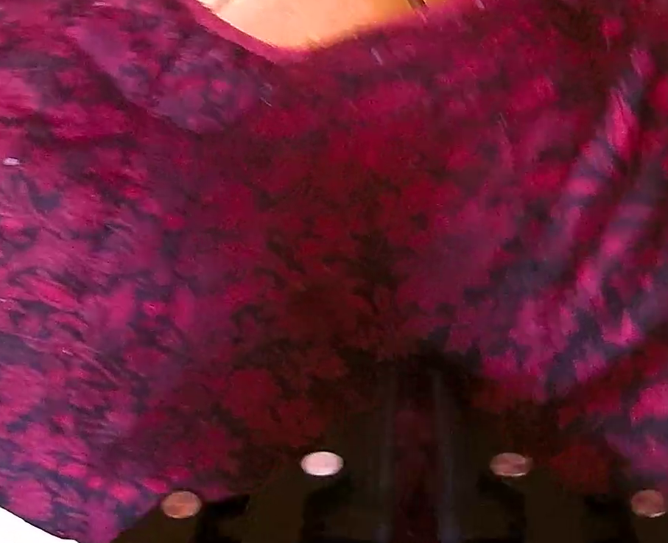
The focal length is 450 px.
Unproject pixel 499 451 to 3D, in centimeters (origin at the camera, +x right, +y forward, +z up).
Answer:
(3.1, 7.8, -3.5)

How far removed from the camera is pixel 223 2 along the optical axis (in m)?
0.522

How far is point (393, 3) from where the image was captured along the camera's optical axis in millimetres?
482

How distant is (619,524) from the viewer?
57mm

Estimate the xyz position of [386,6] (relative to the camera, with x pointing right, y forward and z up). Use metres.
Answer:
(0.053, 0.488, 0.322)

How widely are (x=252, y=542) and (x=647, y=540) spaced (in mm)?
61

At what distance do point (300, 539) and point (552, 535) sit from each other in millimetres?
38

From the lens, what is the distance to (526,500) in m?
0.063

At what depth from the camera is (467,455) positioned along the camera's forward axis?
0.260 ft

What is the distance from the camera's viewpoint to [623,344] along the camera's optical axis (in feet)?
0.321

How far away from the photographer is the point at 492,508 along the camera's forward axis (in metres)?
0.068

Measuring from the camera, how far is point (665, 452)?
3.21 inches

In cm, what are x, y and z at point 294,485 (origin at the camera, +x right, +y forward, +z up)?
(-0.8, 7.3, -3.7)

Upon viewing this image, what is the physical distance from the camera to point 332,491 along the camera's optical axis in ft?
0.241
